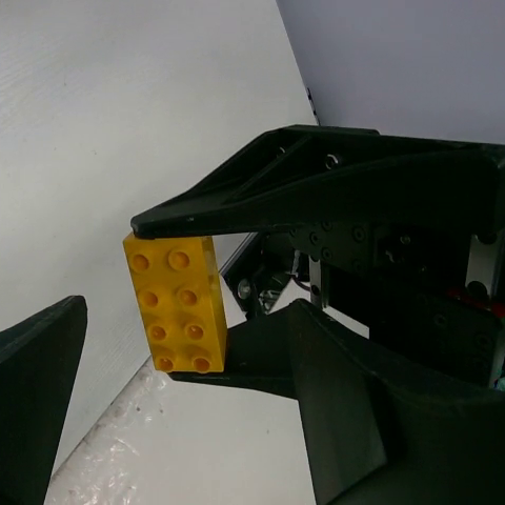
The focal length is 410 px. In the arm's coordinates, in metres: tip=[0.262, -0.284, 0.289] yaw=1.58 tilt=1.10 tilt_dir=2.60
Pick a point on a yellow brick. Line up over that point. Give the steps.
Yellow brick: pixel (174, 270)
Spot straight below the gripper: (147, 300)
Gap right in the image: about 0.004 m
Gap up in the image: about 0.012 m
Image right, in the arm's axes = (cos(yaw), sin(yaw)) = (cos(1.58), sin(1.58)) = (-0.009, 1.000)
Image up, in the arm's axes = (-sin(yaw), cos(yaw)) = (-1.000, -0.009)
Move = gap right * image right + gap up * image up = 0.004 * (-0.009, 1.000) + 0.012 * (-1.000, -0.009) = (-0.012, 0.004) m
Target = tip + move = (0.262, -0.284) + (-0.012, 0.004) = (0.250, -0.280) m
Length of the move = sqrt((-0.012)^2 + 0.004^2) = 0.013 m
Lined up before the move (within 0.02 m)? 0.013 < 0.02, so yes
